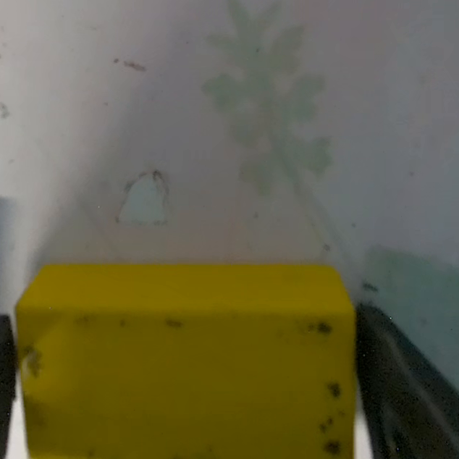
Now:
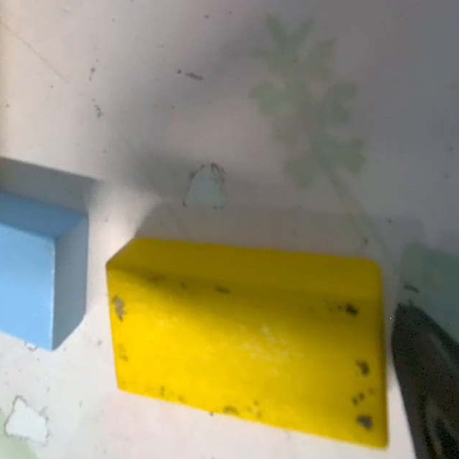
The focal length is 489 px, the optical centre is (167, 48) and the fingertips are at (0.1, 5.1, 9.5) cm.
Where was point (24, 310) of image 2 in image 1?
out of view
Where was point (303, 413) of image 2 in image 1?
[264, 451]
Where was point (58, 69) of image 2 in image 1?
out of view
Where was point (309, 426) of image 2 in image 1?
out of view
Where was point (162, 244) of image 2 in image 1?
[92, 271]
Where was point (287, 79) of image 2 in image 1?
[247, 70]
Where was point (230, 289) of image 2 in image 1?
[183, 322]
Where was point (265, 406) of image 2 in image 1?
[220, 450]
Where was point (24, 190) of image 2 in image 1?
out of view
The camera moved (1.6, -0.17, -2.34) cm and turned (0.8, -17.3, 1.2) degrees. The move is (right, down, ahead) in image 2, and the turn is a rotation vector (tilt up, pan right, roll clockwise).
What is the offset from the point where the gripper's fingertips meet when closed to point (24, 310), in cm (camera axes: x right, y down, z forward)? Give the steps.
Same point in image 1: out of view, so can't triangulate
Depth ≈ 12.4 cm
Right of the camera ≈ -3.7 cm
Down from the camera ≈ 6.2 cm
Offset = (right, down, depth) − fingertips = (-3.7, 6.2, 12.4) − (0.1, 5.1, 9.5) = (-3.8, 1.1, 2.9) cm
Between the fingers? no
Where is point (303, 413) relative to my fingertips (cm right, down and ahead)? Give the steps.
Same point in image 1: (264, 451)
Lens distortion: small
With the camera's turn undone = (264, 451) rotated by (-0.8, 17.3, -1.2) degrees = (445, 508)
Parallax in x = 445 − 303 = 142 px
Pixels from centre = 445 − 167 = 278 px
Depth = (focal length × move right − pixels from centre × move ahead) ÷ parallax = (489 × 1.6 − 278 × (-2.34)) ÷ 142 = (782.4 − (-650.52)) ÷ 142 = 1432.92 ÷ 142 = 10.1 cm
Right of the camera ≈ 2.8 cm
Down from the camera ≈ 7.0 cm
Offset = (right, down, depth) − fingertips = (2.8, 7.0, 10.1) − (0.1, 5.1, 9.5) = (2.7, 1.9, 0.6) cm
Between the fingers? no
